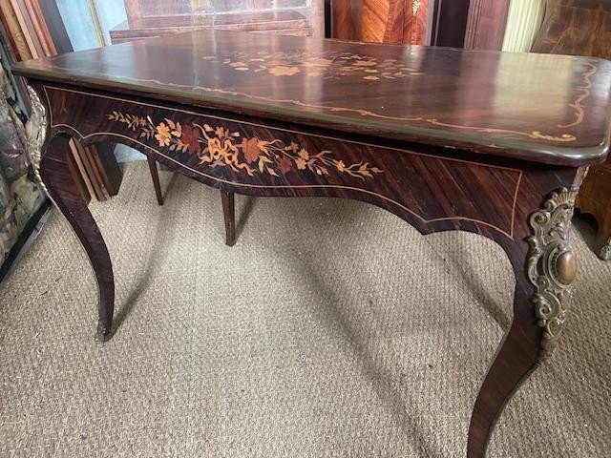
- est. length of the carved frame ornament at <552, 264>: 0.3 m
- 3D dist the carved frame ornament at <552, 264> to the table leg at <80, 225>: 1.2 m
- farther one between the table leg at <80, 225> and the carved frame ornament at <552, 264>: The table leg
